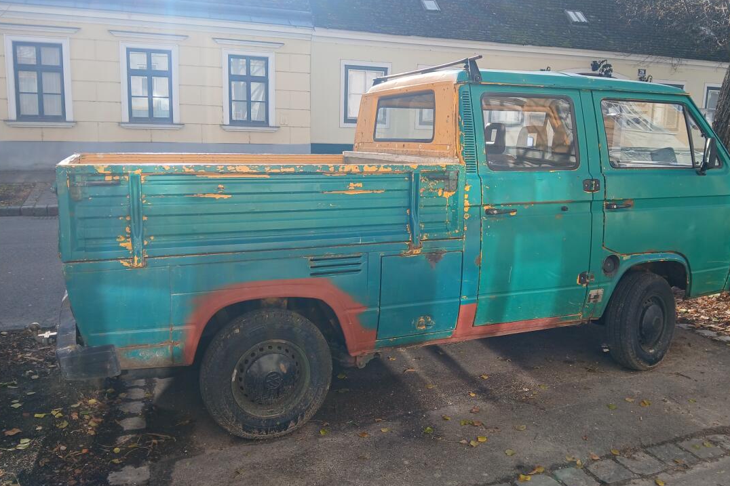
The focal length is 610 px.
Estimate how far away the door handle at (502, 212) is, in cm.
329.8
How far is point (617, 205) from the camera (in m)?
3.607
